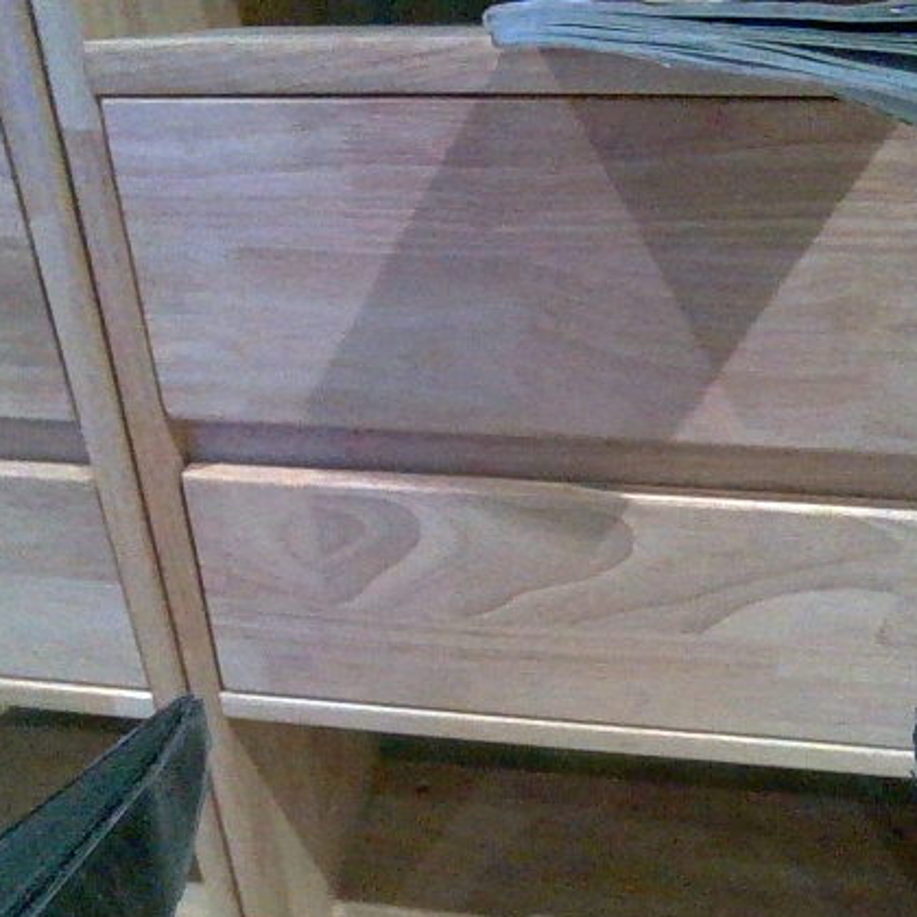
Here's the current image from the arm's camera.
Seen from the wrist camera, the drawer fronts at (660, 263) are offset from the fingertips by 0.056 m right.
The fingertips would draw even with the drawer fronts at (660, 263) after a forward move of 0.253 m.
